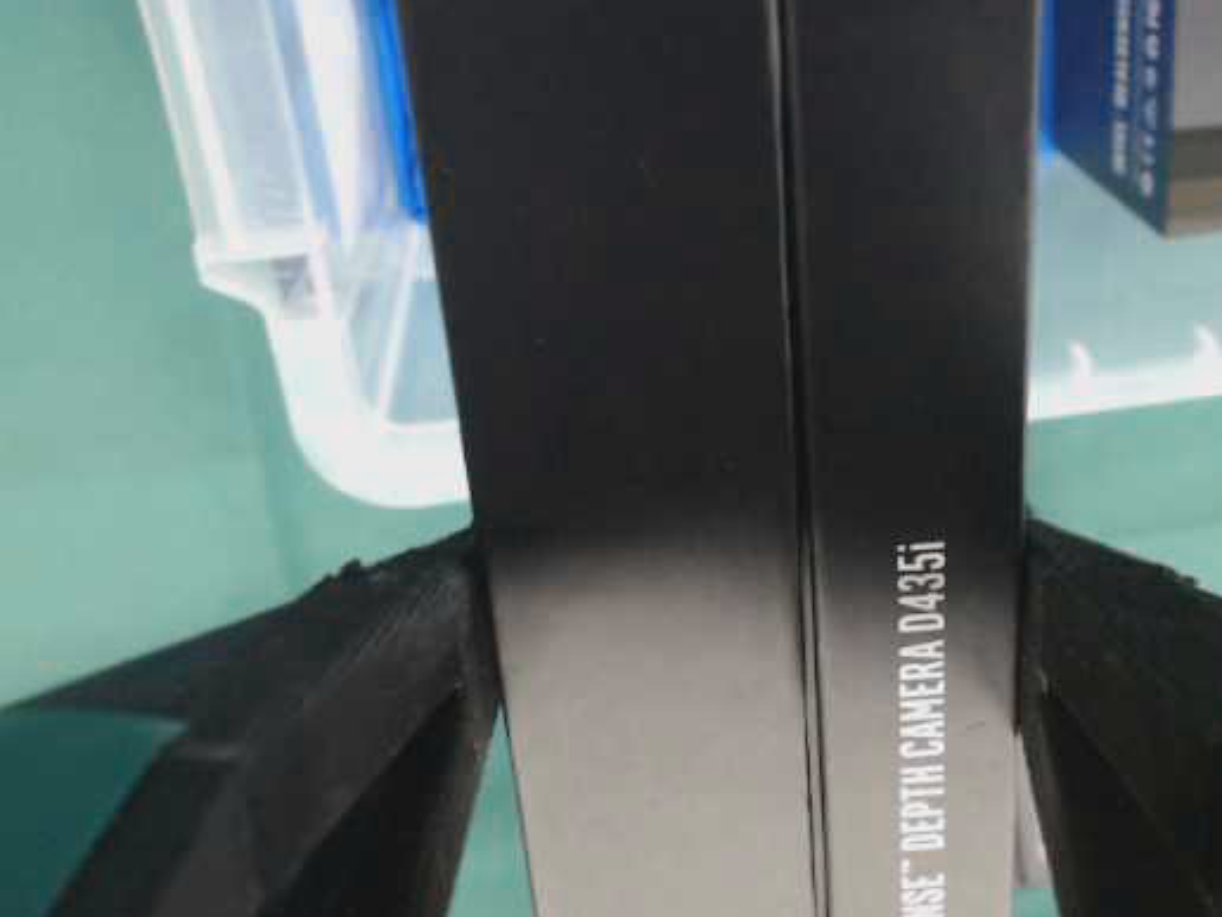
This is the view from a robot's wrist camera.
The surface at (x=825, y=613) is thirty-three centimetres above the work surface.
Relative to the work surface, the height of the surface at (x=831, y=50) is thirty-three centimetres.
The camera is forty-six centimetres above the work surface.
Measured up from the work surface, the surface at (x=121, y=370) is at zero centimetres.
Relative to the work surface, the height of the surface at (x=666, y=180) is thirty-two centimetres.
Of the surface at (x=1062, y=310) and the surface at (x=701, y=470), the surface at (x=1062, y=310) is lower.
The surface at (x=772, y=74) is thirty-three centimetres above the work surface.
